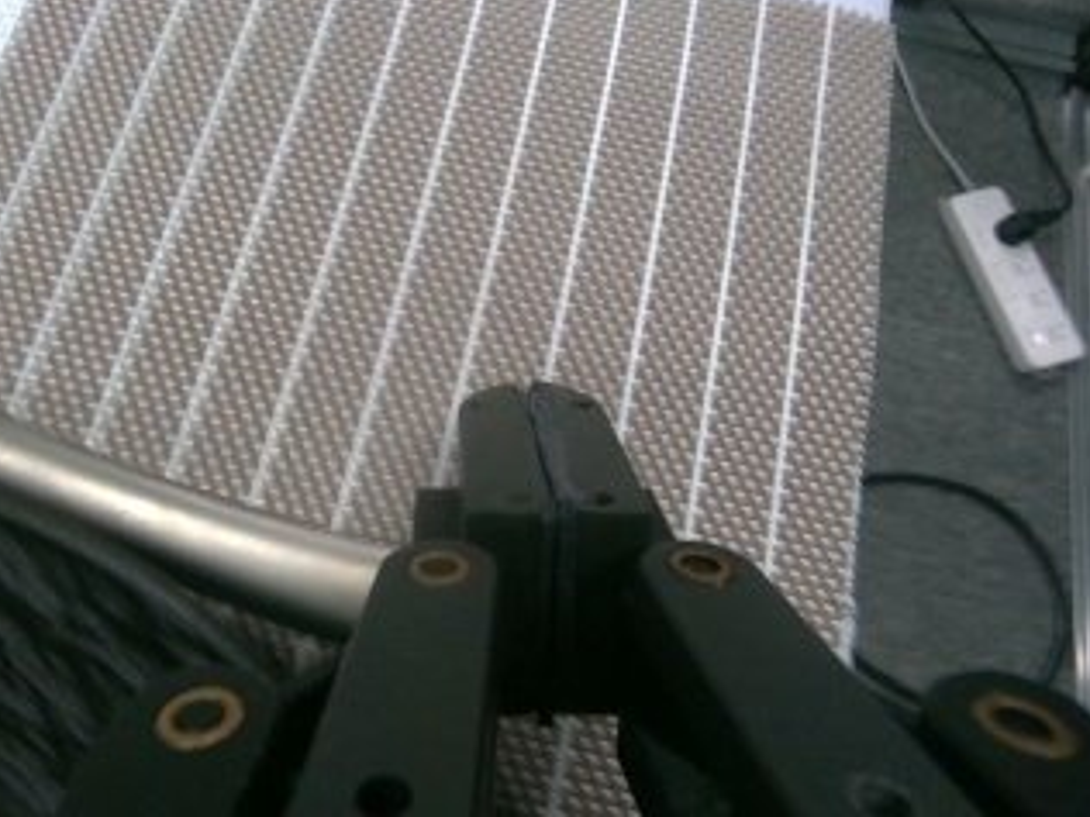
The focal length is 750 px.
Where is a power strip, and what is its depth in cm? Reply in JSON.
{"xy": [1033, 322], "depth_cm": 88.4}
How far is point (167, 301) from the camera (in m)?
0.117
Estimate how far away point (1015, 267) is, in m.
0.901
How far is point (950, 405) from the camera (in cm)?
85.8
